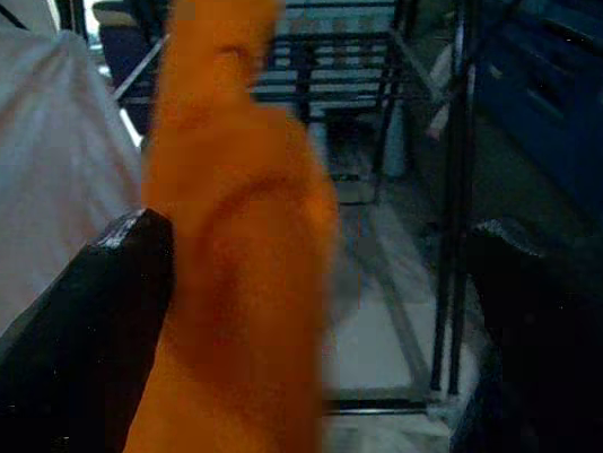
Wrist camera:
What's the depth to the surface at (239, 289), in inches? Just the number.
3.6

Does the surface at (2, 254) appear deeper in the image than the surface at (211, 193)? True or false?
true

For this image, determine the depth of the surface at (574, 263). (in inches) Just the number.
3.0

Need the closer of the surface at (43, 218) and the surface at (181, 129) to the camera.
surface at (181, 129)

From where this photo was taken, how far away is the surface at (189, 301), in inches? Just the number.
3.7

